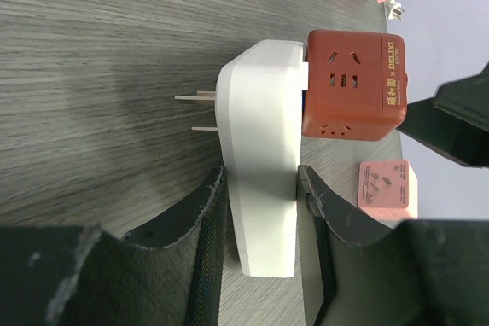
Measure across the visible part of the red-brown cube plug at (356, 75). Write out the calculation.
Physical size ~ 6.4 cm
Edges: (353, 139), (359, 32)
Size in the image = sqrt((359 - 353)**2 + (139 - 32)**2) = 107 px
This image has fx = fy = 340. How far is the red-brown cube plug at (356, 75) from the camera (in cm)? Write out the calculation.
Depth = focal length * physical size / size in the image = 340 * 6.4 / 107 = 20.3 cm
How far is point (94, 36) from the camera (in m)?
0.138
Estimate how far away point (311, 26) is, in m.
0.331
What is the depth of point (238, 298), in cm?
20.1
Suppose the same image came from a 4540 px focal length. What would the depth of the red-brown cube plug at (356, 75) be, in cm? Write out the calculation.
Depth = focal length * physical size / size in the image = 4540 * 6.4 / 107 = 271.6 cm
